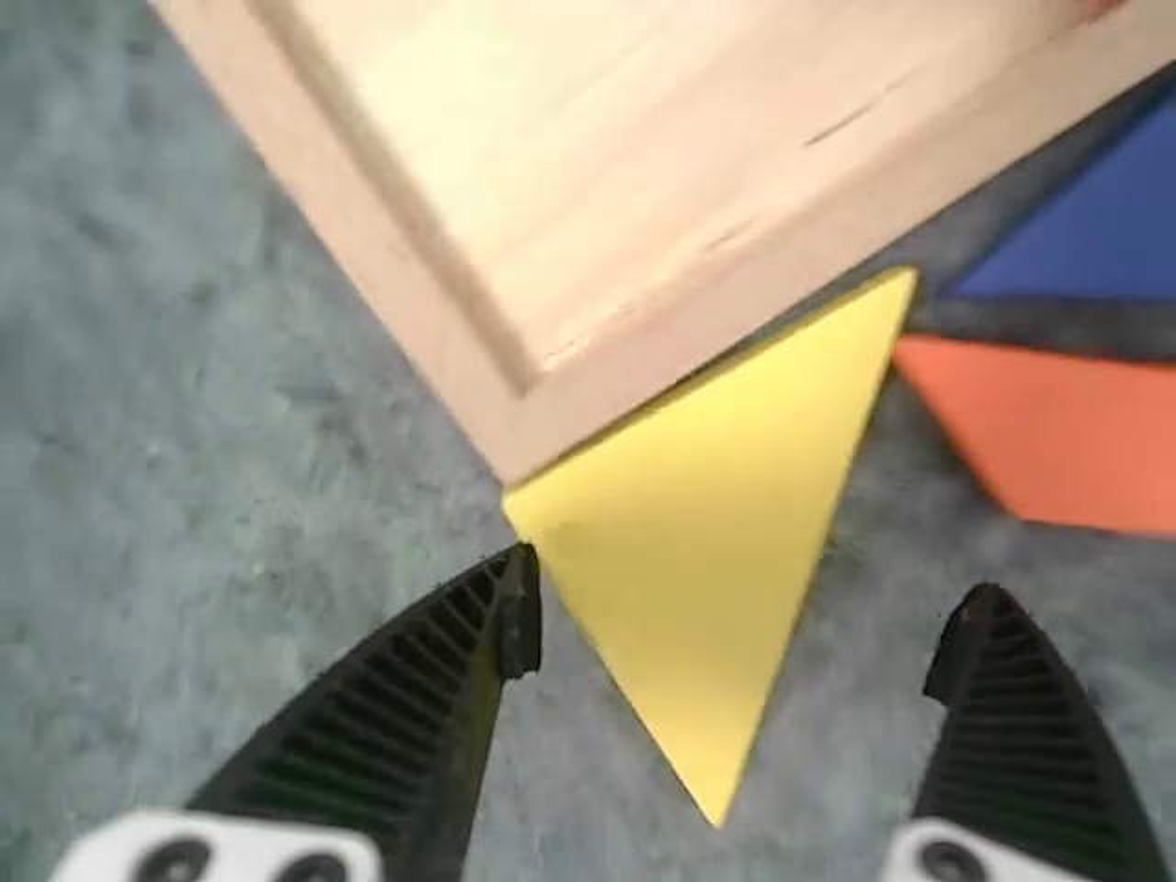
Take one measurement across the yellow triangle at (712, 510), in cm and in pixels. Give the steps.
Actual size ~ 4.5 cm
Edge pixels: (563, 457), (822, 550)
Size in pixels = sqrt((822 - 563)**2 + (550 - 457)**2) = 275 px
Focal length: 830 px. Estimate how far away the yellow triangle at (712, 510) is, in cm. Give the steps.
Distance from the camera = focal length * actual size / size in pixels = 830 * 4.5 / 275 = 13.6 cm
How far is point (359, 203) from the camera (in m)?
0.122
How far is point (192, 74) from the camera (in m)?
0.120
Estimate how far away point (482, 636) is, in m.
0.105
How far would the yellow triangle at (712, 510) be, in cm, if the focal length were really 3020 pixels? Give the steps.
Distance from the camera = focal length * actual size / size in pixels = 3020 * 4.5 / 275 = 49.4 cm
